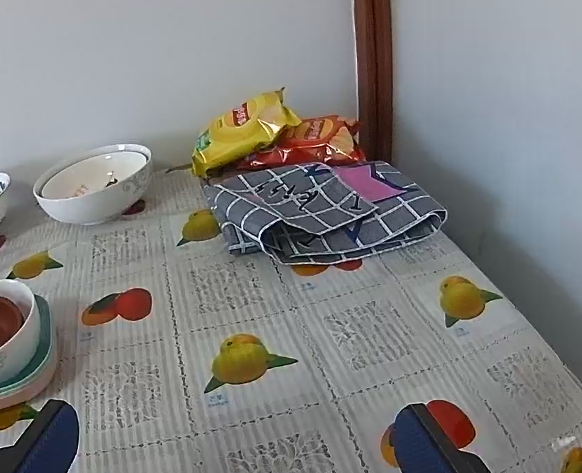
Is it the case that the point at (16,208) lies farther from the camera than the point at (16,360)?
yes
The point at (190,190) or the point at (78,263): which one is nearer the camera?
the point at (78,263)
What's the extra depth of the point at (294,32) beyond the point at (413,375)?
15 inches
From the camera's point of view, is the point at (68,298) more than 10 inches away?
yes
Let me check the distance from the point at (78,263) to the point at (68,298).
3 inches
distance the point at (413,375) and the point at (16,360)
14 inches
